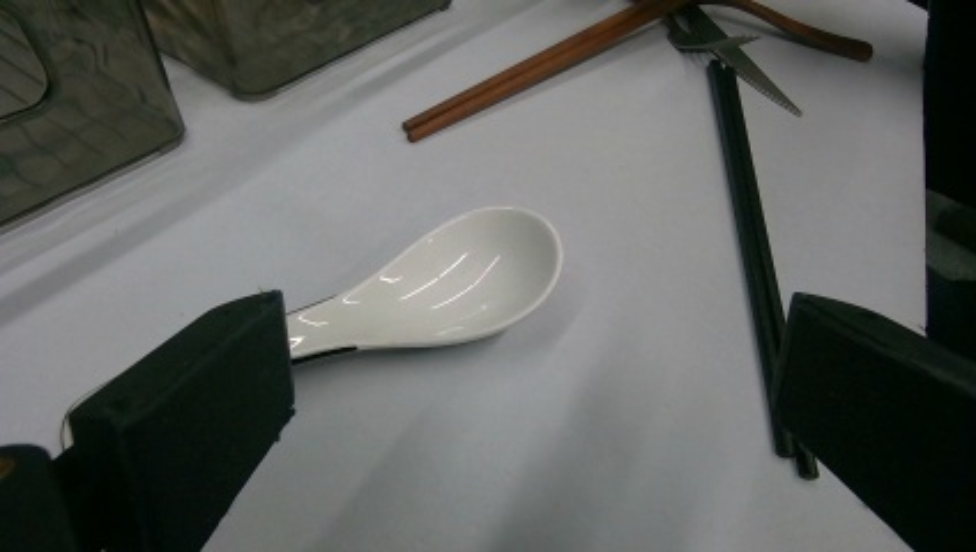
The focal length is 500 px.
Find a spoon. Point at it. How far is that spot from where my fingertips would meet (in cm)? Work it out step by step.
Where the fingertips would meet: pixel (530, 309), depth ≈ 11.4 cm
Spoon: pixel (443, 281), depth ≈ 15.2 cm
Forward = object depth - fingertip depth = 15.2 - 11.4 = 3.8 cm
Right of the fingertips ≈ -2.3 cm
Down from the fingertips ≈ -0.6 cm
Distance = √(forward² + right² + down²) = √(3.8² + (-2.3)² + (-0.6)²) = 4.5 cm
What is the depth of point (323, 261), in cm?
16.3
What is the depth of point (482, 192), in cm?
19.6
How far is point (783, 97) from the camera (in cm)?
28.4
